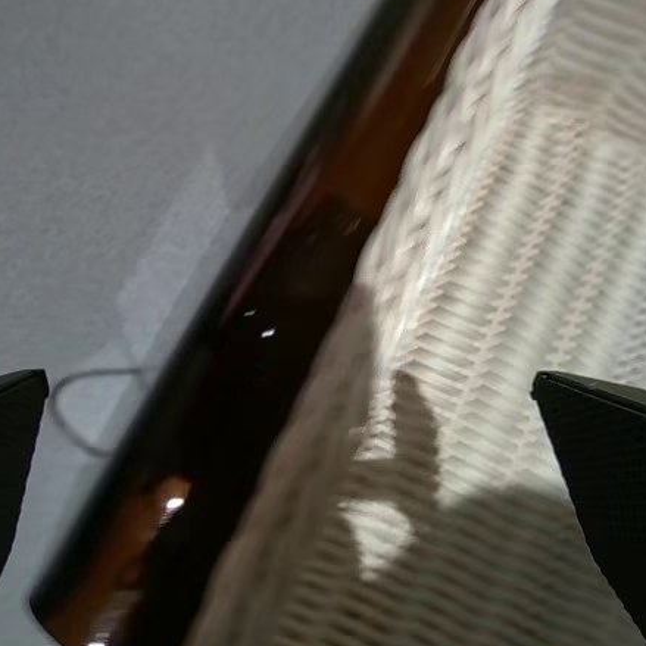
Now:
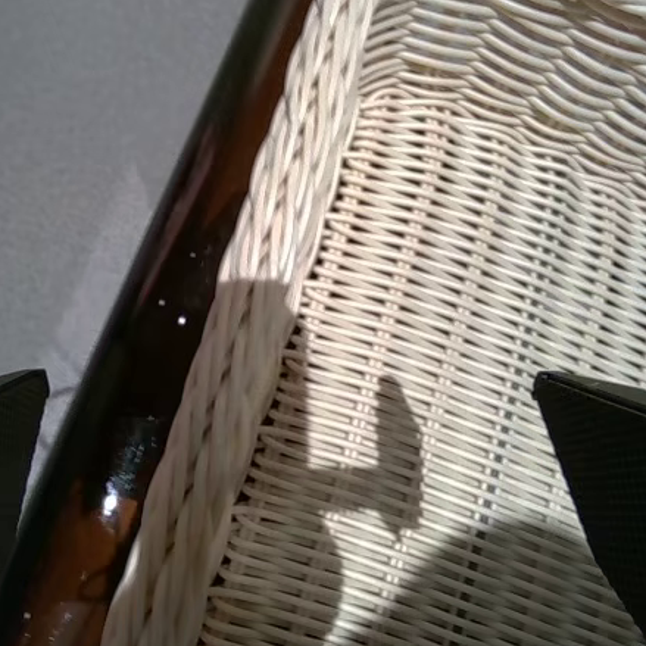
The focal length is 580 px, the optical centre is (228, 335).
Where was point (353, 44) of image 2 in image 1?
[527, 44]
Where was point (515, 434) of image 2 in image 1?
hidden
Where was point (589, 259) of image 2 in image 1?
out of view
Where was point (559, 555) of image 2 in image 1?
hidden
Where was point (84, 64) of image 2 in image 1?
[177, 37]
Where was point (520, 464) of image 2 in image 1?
hidden
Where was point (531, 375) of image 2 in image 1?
hidden
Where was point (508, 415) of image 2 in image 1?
hidden
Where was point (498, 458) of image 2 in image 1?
hidden
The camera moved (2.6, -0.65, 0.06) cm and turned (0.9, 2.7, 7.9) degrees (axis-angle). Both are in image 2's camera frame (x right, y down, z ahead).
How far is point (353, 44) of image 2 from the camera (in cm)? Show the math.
Match in image 1: (527, 44)
Lens distortion: small
Corrected for the turn = (527, 44) rotated by (-0.9, -2.7, -7.9) degrees = (451, 26)
Shift in x = 451 − 353 = 98 px
Pixels from centre = 451 − 228 = 223 px
Depth = (focal length × move right − pixels from centre × move ahead) / shift = (580 × 2.6 − 223 × 0.06) / 98 = (1508 − 13.38) / 98 = 1494.62 / 98 = 15.3 cm
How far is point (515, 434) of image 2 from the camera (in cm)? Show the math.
Match in image 1: hidden, so can't triangulate
Depth by eye ≈ 19.7 cm
